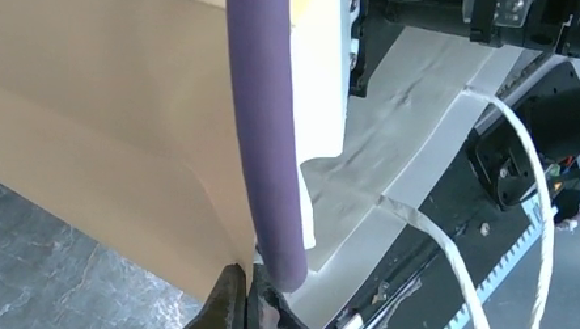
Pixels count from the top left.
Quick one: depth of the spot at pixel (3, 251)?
29.8 cm
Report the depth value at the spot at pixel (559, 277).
57.1 cm
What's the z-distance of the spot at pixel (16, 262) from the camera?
30.0 cm
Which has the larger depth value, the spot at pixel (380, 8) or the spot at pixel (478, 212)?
The spot at pixel (478, 212)
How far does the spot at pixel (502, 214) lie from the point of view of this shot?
53.3 cm
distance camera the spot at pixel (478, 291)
49.9 cm
